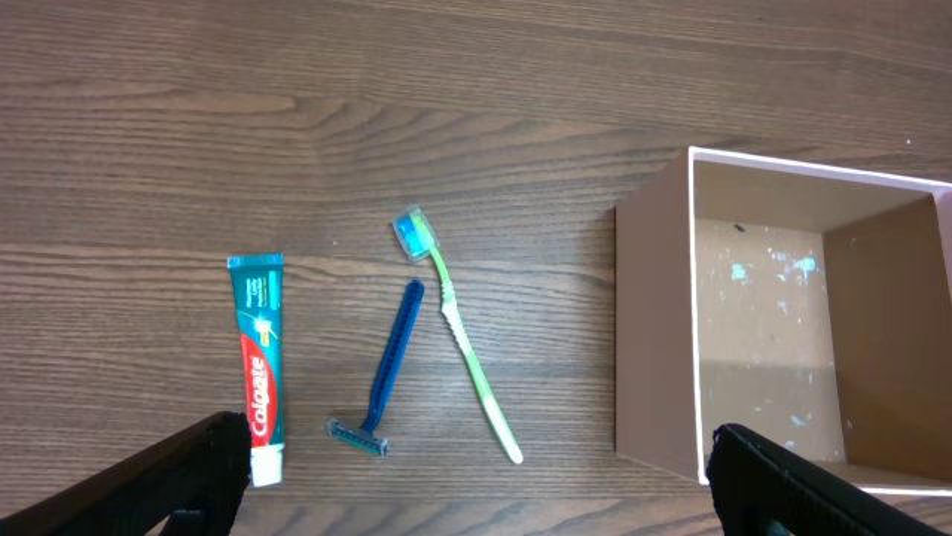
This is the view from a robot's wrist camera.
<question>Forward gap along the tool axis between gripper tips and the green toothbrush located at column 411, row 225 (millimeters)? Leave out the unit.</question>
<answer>247</answer>
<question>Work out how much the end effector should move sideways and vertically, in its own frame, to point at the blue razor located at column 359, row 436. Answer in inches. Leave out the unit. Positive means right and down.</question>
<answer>[-3.0, 6.3]</answer>
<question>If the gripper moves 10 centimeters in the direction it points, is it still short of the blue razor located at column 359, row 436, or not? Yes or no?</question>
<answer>yes</answer>
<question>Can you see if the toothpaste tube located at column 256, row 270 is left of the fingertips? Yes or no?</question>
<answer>yes</answer>
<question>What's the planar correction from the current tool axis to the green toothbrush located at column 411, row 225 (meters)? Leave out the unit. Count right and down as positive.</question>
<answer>[-0.046, 0.049]</answer>
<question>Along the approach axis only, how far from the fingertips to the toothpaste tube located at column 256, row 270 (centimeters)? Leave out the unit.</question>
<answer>21.6</answer>
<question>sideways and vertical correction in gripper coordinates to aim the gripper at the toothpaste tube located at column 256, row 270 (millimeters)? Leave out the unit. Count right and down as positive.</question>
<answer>[-147, 69]</answer>
